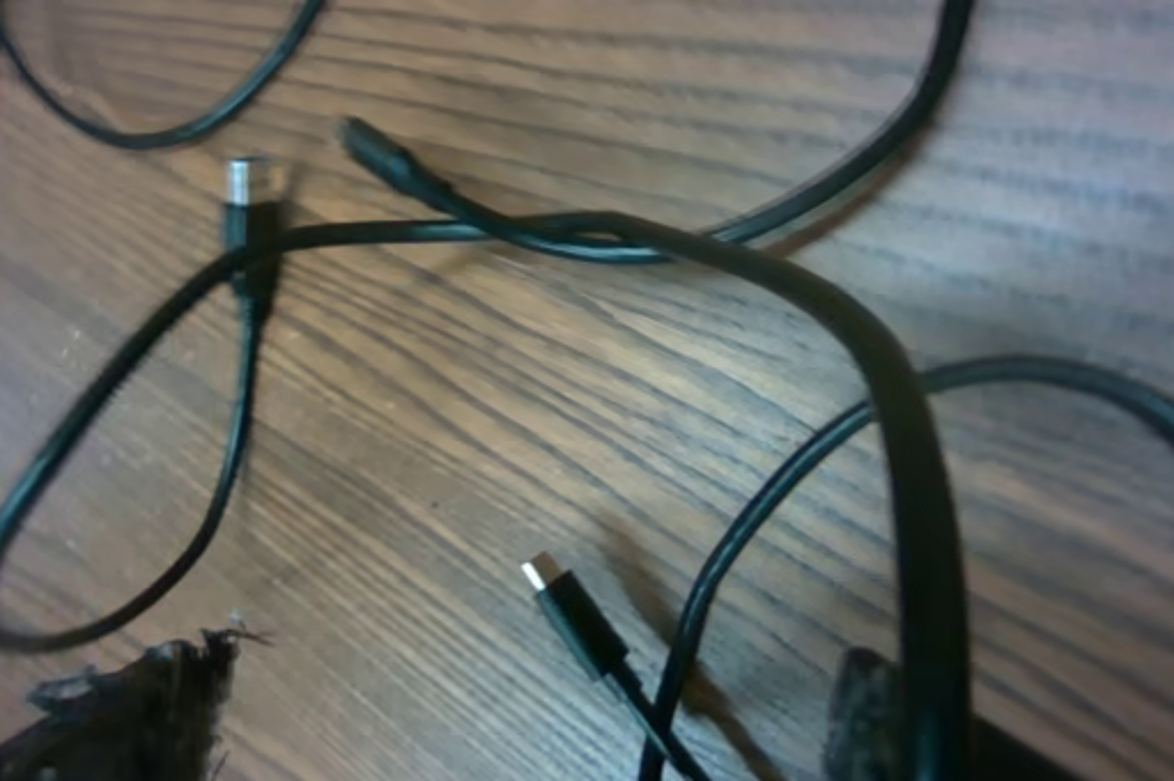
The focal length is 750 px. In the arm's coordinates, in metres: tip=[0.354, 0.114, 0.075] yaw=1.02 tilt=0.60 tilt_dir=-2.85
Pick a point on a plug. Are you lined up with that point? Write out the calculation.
Plug: pixel (552, 586)
Where the gripper would land if lowered straight down: (697, 551)
Error right in the image: about -0.027 m
Error up in the image: about -0.007 m
Image right, in the arm's axes = (cos(yaw), sin(yaw)) = (cos(1.02), sin(1.02)) = (0.523, 0.852)
Image up, in the arm's axes = (-sin(yaw), cos(yaw)) = (-0.852, 0.523)
Move = error right * image right + error up * image up = -0.027 * (0.523, 0.852) + (-0.007) * (-0.852, 0.523) = (-0.008, -0.027) m
Goal = tip + move = (0.354, 0.114) + (-0.008, -0.027) = (0.346, 0.087) m
Length of the move = sqrt((-0.008)^2 + (-0.027)^2) = 0.028 m
Lined up (within 0.02 m)? 0.028 >= 0.02, so no
